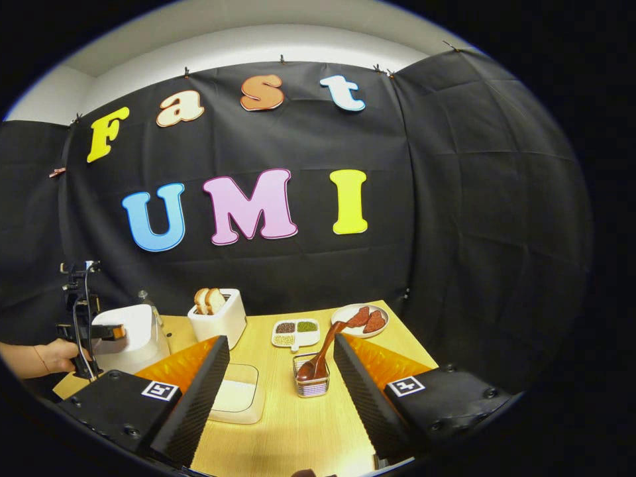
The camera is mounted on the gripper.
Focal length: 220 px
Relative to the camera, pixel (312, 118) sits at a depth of eighty-one centimetres.
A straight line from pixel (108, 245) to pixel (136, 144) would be fifty-seven centimetres long.
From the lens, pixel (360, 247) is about ninety-two centimetres away.
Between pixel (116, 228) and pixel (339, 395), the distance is one hundred eleven centimetres.
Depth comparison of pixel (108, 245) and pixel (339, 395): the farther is pixel (108, 245).
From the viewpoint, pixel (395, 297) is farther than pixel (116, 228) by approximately thirty-five centimetres.
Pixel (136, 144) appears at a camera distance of sixty-two centimetres.
